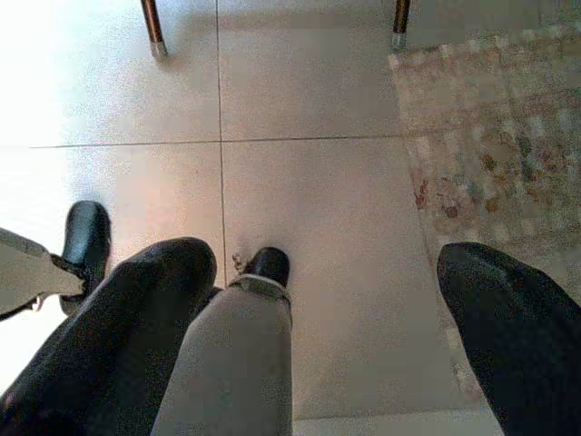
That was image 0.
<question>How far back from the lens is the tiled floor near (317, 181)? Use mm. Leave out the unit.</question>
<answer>636</answer>
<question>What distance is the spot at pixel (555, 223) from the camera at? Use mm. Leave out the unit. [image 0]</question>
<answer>652</answer>
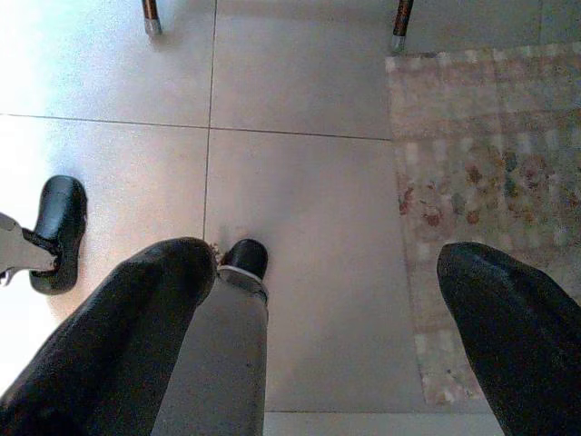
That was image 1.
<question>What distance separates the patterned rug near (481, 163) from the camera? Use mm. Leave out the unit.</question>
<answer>658</answer>
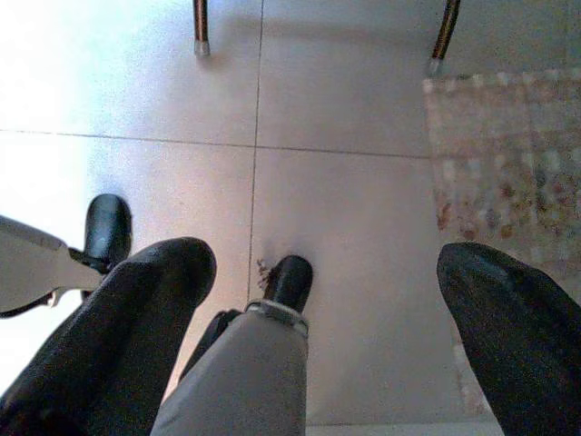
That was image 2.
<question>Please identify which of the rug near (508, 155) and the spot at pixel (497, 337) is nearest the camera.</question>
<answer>spot at pixel (497, 337)</answer>
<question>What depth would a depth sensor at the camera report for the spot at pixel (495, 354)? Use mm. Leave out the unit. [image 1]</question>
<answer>78</answer>
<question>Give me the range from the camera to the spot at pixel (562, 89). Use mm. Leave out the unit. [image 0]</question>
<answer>661</answer>
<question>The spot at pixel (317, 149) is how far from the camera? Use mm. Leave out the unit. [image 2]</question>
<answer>643</answer>
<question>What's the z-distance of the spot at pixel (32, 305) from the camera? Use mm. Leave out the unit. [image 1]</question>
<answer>594</answer>
